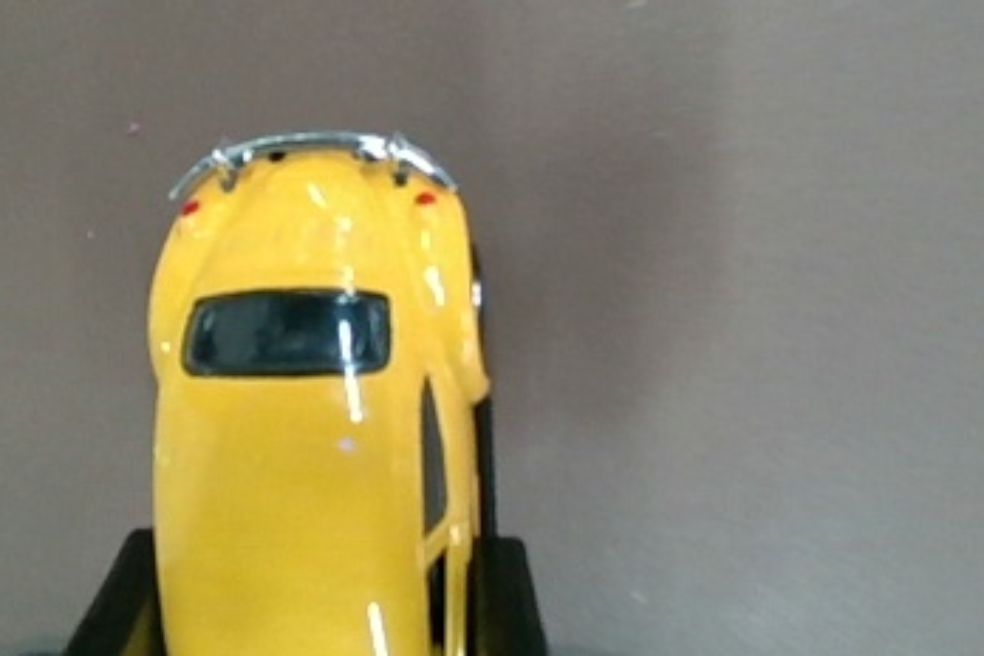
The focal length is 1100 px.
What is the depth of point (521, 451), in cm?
18.1
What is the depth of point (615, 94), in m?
0.171
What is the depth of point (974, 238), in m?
0.166
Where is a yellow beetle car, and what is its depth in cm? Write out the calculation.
Position in the image: (315, 306)
Endpoints: (156, 503), (479, 503)
Size in pixels = 479 - 156 = 323 px
Real size ≈ 4.2 cm
Depth = focal length * real size / size in pixels = 1100 * 4.2 / 323 = 14.3 cm
